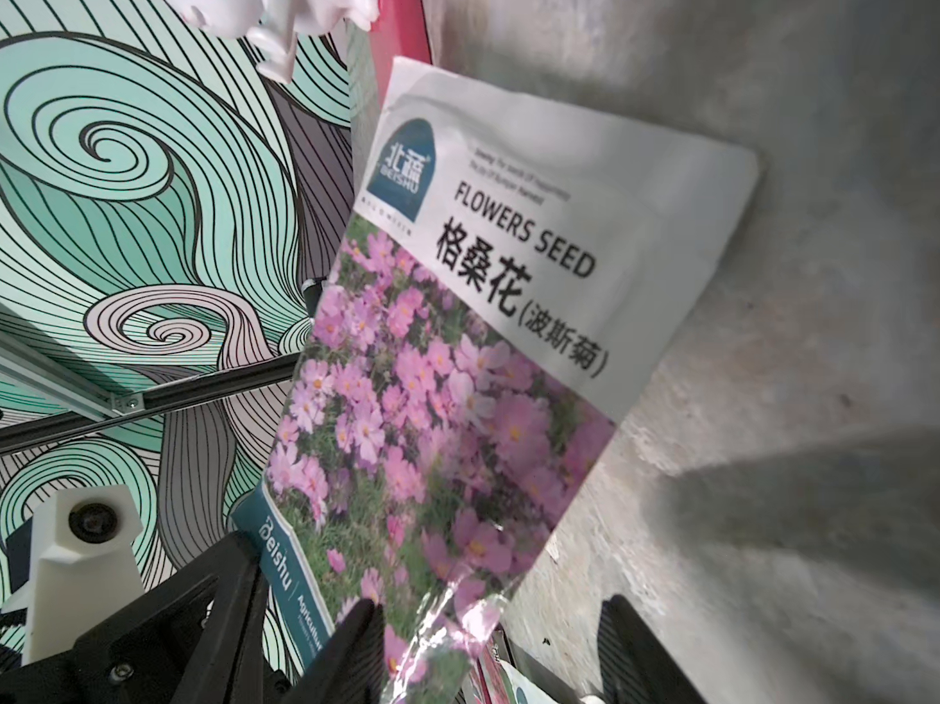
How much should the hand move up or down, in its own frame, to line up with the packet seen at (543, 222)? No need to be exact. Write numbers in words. Three inches up.
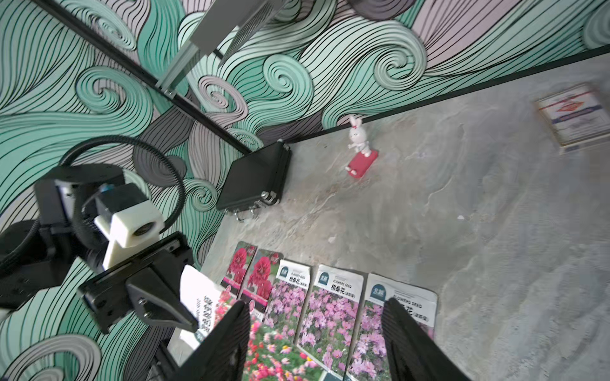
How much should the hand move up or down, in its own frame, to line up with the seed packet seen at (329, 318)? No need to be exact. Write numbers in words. Eleven inches down.
